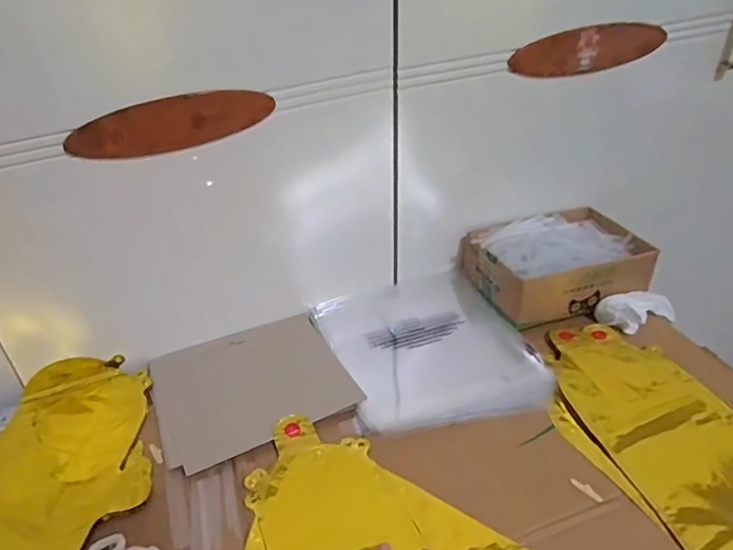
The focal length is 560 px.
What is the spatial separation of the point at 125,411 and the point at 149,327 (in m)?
0.099

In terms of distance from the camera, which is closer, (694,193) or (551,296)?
(551,296)

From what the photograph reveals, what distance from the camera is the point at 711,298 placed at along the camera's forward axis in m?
1.363

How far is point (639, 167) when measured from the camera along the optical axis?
4.362 ft

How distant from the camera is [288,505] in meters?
0.493

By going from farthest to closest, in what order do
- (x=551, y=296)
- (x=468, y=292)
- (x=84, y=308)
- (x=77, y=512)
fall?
(x=468, y=292) → (x=551, y=296) → (x=84, y=308) → (x=77, y=512)

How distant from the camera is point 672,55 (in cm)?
110.9

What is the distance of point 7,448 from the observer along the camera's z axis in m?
0.555

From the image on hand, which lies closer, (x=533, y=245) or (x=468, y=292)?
(x=533, y=245)

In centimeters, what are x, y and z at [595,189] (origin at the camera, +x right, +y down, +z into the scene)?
(55.3, -21.0, 142.3)

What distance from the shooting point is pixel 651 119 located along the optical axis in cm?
122.5

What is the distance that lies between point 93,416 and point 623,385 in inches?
22.23

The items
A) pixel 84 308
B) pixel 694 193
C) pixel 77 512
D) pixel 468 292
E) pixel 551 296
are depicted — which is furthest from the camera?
pixel 694 193

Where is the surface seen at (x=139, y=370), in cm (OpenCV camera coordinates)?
(-26.7, 11.2, 63.8)

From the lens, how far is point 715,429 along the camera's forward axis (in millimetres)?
568

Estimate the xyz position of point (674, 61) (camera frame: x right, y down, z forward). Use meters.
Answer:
(0.578, -0.403, 1.115)

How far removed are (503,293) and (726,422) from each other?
0.245 metres

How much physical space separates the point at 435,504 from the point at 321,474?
0.342 feet

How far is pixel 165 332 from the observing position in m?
0.652

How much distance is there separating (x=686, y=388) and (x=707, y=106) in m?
0.754

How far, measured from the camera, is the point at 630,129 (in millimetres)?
1275

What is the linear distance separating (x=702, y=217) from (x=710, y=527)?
983 mm

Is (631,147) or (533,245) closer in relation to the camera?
(533,245)
